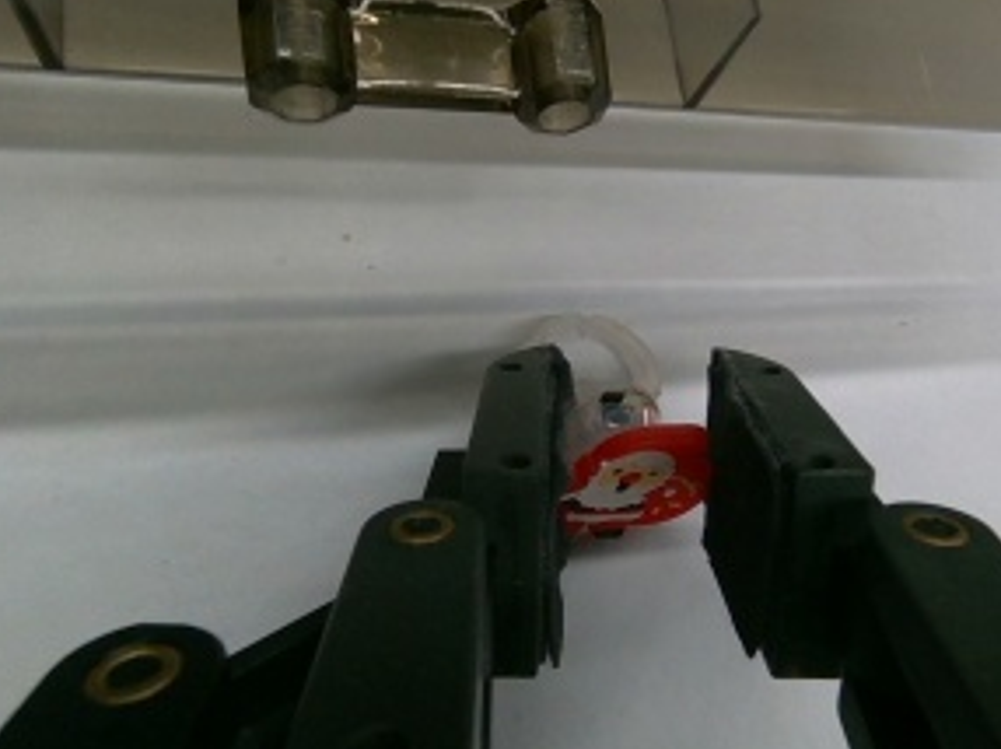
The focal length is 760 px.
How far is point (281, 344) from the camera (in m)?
0.105
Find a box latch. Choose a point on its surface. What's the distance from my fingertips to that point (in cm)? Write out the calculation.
Where the fingertips would meet: at (645, 460), depth ≈ 11.4 cm
Box latch: at (421, 54), depth ≈ 7.2 cm
Forward = object depth - fingertip depth = 7.2 - 11.4 = -4.2 cm
Right of the fingertips ≈ -2.5 cm
Down from the fingertips ≈ -4.1 cm
Distance = √(forward² + right² + down²) = √((-4.2)² + (-2.5)² + (-4.1)²) = 6.4 cm
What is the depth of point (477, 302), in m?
0.115
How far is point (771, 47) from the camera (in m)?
0.087
